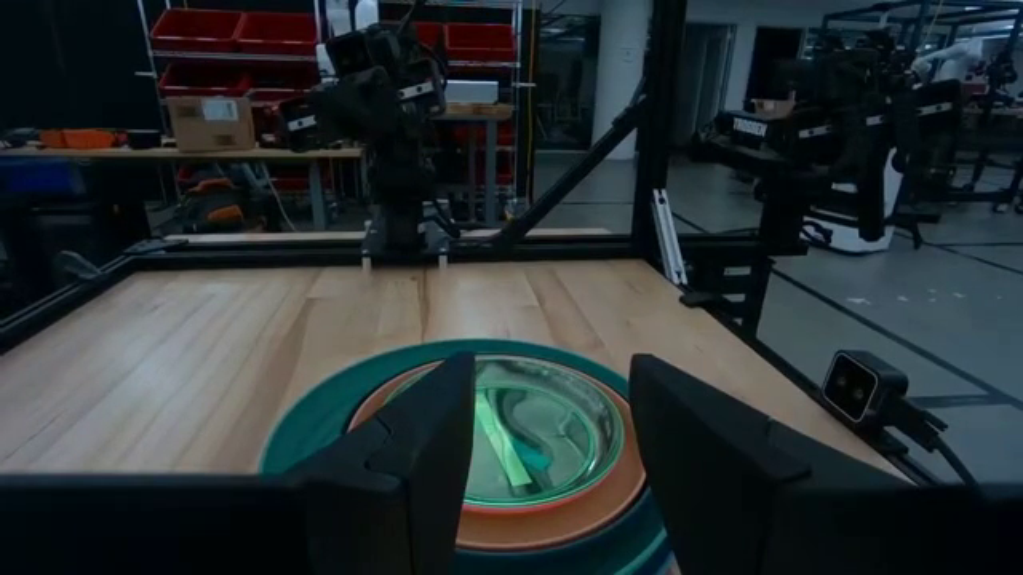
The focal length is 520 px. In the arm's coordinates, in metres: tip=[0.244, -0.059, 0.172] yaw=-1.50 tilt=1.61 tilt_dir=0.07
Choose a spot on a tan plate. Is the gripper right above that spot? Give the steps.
Tan plate: pixel (491, 532)
Spot straight below the gripper: below the image
Error right in the image ≈ -0.014 m
Error up in the image ≈ 0.109 m
Image right, in the arm's axes = (cos(yaw), sin(yaw)) = (cos(-1.50), sin(-1.50)) = (0.071, -0.997)
Image up, in the arm's axes = (-sin(yaw), cos(yaw)) = (0.997, 0.071)
Move = error right * image right + error up * image up = -0.014 * (0.071, -0.997) + 0.109 * (0.997, 0.071) = (0.108, 0.022) m
Target = tip + move = (0.244, -0.059) + (0.108, 0.022) = (0.352, -0.037) m
Distance to move = sqrt(0.108^2 + 0.022^2) = 0.110 m
Lined up (within 0.02 m)? 0.110 >= 0.02, so no
